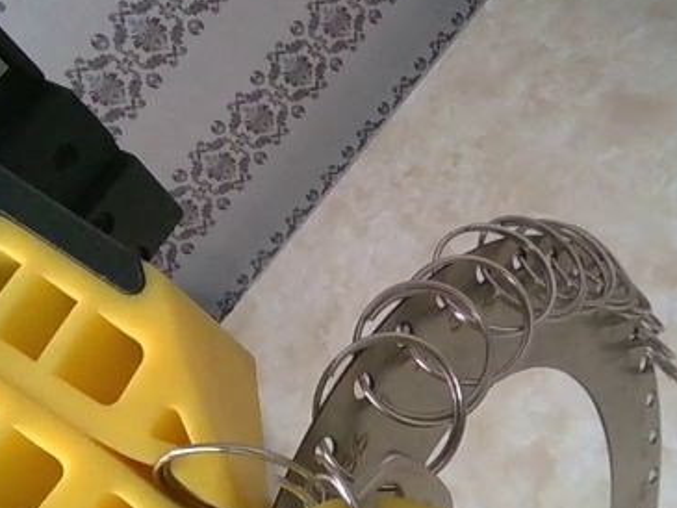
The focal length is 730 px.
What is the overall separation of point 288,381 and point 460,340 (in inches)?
20.65

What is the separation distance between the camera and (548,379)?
47.0 centimetres

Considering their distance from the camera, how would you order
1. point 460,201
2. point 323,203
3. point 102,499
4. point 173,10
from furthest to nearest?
point 323,203 > point 173,10 > point 460,201 > point 102,499

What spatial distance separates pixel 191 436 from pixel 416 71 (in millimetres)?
712

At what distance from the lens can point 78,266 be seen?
11.3cm

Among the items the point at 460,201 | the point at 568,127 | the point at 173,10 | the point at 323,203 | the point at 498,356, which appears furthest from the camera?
the point at 323,203

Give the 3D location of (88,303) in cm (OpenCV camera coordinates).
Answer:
(-3.7, 0.7, 11.1)

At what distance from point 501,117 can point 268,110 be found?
0.24 metres

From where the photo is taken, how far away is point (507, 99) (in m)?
0.61

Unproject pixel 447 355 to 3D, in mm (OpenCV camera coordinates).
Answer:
(18, 16, 117)

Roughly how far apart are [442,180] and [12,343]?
53.1 centimetres

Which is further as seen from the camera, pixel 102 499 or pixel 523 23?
pixel 523 23

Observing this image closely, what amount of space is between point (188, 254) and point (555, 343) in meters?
0.65

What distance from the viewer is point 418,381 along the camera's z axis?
0.11 metres

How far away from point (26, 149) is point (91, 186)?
1.7cm

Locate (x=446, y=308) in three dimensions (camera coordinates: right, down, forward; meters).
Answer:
(0.018, 0.009, 0.119)

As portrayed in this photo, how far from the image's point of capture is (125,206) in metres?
0.17

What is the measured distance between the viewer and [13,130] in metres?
0.16

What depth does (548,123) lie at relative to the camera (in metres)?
0.57

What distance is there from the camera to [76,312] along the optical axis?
0.11m

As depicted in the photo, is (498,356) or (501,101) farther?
(501,101)

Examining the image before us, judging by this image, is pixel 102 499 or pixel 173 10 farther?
pixel 173 10

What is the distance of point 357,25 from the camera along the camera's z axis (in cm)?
71.8
